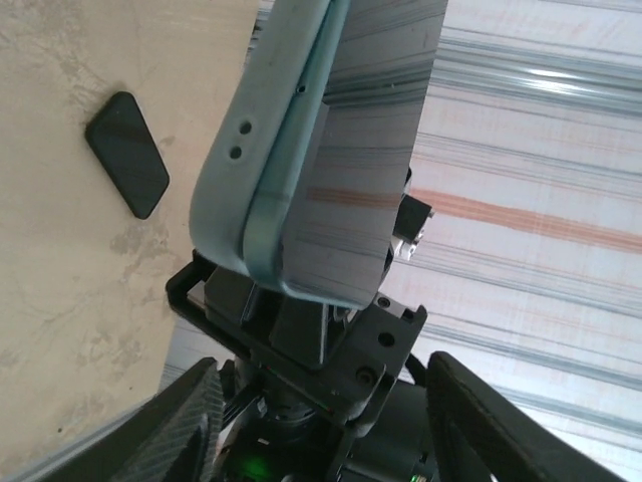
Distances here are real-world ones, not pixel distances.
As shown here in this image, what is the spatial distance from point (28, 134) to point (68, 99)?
0.167ft

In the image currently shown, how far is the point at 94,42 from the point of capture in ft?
1.193

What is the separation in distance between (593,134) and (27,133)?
817mm

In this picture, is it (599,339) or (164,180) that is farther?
(599,339)

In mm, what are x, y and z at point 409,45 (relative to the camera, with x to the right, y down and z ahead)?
(21, -43, 88)

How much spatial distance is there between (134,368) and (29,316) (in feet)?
0.773

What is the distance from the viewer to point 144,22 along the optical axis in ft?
1.388

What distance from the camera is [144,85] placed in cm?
44.9

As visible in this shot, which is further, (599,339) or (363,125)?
(599,339)

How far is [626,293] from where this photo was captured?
65.4 centimetres

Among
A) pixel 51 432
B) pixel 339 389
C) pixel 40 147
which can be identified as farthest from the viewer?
pixel 51 432

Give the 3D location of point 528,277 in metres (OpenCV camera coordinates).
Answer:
(0.366, 0.068, 0.674)

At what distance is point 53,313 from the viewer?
390mm

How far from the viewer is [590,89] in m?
0.670

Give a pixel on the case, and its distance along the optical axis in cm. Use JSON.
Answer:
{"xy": [251, 142], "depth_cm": 7.1}

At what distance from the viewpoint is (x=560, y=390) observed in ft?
2.138

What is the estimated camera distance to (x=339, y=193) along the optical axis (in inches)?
3.53

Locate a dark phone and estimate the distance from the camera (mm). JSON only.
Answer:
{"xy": [128, 155], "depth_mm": 433}

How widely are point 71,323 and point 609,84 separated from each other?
874 millimetres
